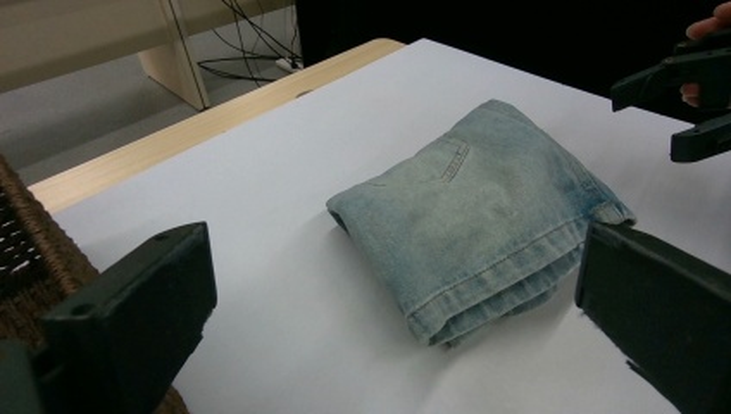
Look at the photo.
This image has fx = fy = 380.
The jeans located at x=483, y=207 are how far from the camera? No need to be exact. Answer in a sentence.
The z-distance from the camera to the jeans located at x=483, y=207 is 27cm.
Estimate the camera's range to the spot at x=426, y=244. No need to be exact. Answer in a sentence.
The spot at x=426, y=244 appears at a camera distance of 26cm.
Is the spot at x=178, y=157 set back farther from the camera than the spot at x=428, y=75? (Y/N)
N
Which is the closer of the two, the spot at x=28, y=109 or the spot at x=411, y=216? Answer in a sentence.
Of the spot at x=411, y=216 and the spot at x=28, y=109, the one nearer the lens is the spot at x=411, y=216.
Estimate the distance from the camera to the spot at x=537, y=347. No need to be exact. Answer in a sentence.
Along the camera's viewing axis, the spot at x=537, y=347 is 27cm out.
